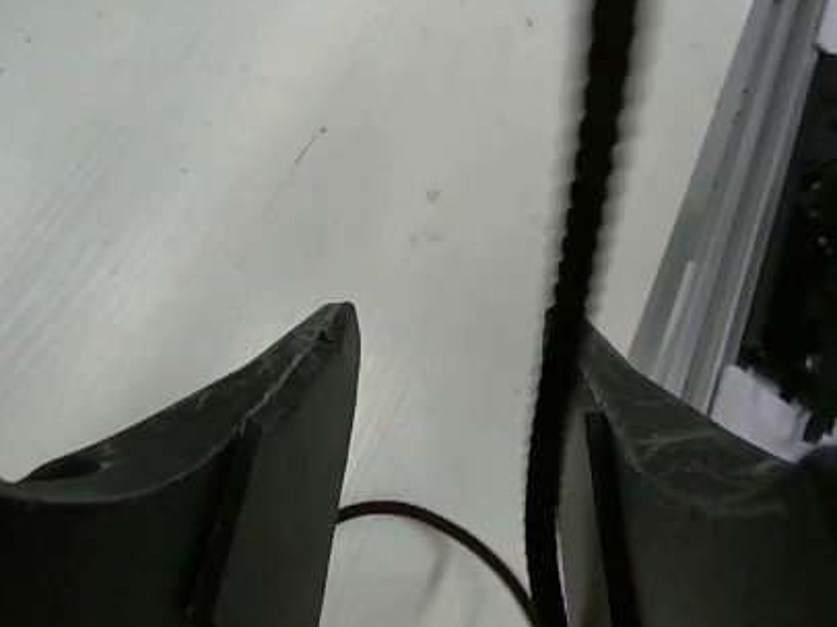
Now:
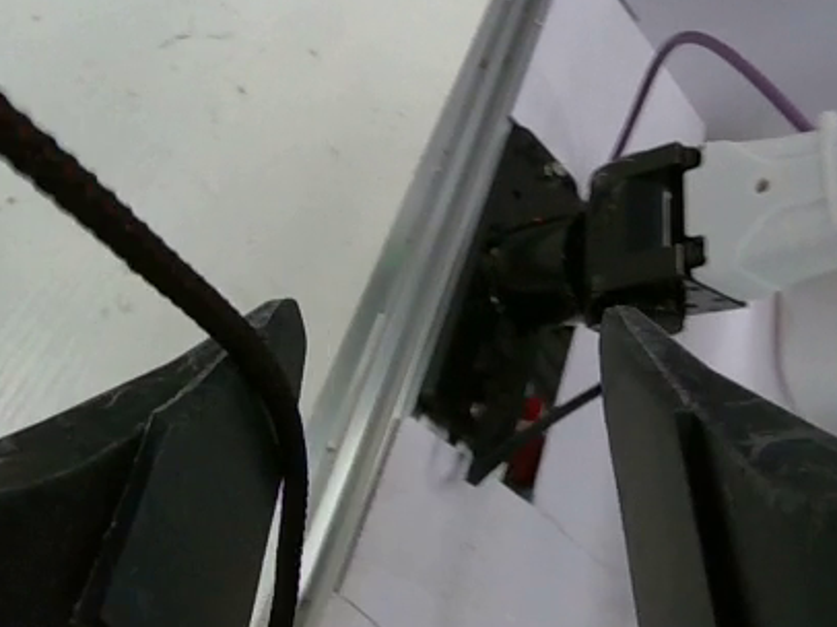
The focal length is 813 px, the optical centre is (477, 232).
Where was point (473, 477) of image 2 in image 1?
[810, 436]
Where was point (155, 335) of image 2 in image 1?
[461, 264]
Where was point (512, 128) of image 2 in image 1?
[819, 58]
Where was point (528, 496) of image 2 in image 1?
out of view
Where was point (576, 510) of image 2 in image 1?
out of view
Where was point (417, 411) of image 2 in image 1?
[742, 362]
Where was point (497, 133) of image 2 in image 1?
[802, 65]
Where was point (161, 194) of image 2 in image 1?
[459, 127]
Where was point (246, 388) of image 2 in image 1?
on the gripper
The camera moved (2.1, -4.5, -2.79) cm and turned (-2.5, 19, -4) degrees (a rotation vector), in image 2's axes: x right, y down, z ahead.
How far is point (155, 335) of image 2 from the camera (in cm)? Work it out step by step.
Match in image 1: (461, 264)
Lens distortion: small
Corrected for the turn = (461, 264) rotated by (2.5, -19, 4) degrees = (178, 218)
Disparity in y = 218 - 335 = -117 px
Pixels from centre = 218 - 232 = -14 px
Depth = (focal length * move down - pixels from centre * move ahead) / disparity = (813 * (-4.5) - (-14) * (-2.79)) / (-117) = (-3658.5 - 39.06) / (-117) = -3697.56 / (-117) = 31.6 cm
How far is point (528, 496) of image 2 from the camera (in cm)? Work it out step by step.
Match in image 1: out of view, so can't triangulate
Depth: about 47.4 cm
